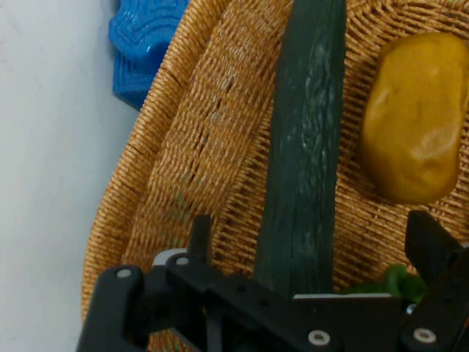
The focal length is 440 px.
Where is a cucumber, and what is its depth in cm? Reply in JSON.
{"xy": [304, 160], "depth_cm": 21.0}
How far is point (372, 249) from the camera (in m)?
0.27
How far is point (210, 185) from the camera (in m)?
0.30
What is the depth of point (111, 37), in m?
0.47
